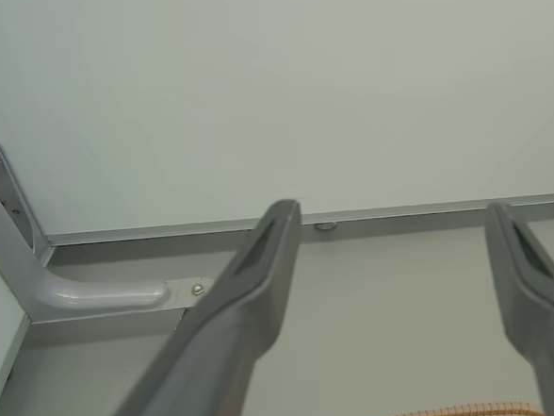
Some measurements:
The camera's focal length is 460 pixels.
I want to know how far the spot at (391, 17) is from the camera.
51.9 centimeters
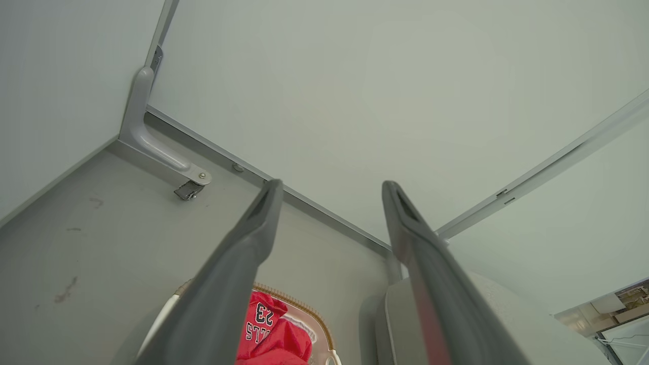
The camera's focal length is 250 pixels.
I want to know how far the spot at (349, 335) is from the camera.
65.2 centimeters
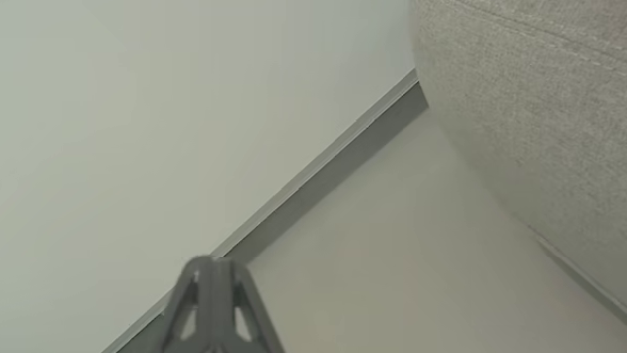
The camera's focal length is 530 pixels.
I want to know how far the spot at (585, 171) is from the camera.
27.1 centimeters
